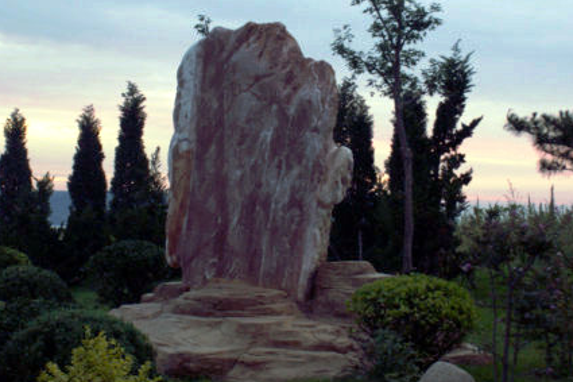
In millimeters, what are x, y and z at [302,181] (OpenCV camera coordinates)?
(225, -135, 11252)

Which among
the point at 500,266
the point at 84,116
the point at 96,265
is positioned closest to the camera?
the point at 500,266

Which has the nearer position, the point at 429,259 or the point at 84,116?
the point at 429,259

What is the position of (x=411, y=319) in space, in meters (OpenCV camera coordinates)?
(1.32, 1.35, 8.45)

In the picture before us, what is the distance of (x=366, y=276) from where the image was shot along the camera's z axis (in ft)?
36.4

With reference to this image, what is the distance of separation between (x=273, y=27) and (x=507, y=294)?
5734 millimetres

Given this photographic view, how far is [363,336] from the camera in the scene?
30.7 feet

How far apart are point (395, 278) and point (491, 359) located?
5.97 feet

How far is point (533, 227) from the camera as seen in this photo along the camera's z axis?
25.5ft

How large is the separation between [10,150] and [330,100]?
1685 cm

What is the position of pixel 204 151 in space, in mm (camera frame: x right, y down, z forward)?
(-1222, -581, 11698)

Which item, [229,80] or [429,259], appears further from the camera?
[429,259]

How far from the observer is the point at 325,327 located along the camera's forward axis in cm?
1027

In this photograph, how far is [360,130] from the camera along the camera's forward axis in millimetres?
21569

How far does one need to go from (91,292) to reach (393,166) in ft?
26.4

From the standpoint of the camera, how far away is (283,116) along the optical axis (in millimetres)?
11444

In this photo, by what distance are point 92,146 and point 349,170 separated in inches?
584

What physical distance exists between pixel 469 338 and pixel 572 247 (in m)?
3.40

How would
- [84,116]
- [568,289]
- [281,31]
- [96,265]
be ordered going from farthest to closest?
[84,116], [96,265], [281,31], [568,289]

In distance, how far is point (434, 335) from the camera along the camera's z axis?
867 centimetres

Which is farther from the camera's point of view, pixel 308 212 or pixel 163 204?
pixel 163 204

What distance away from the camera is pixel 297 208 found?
11.2 metres

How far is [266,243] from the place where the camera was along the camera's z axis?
442 inches
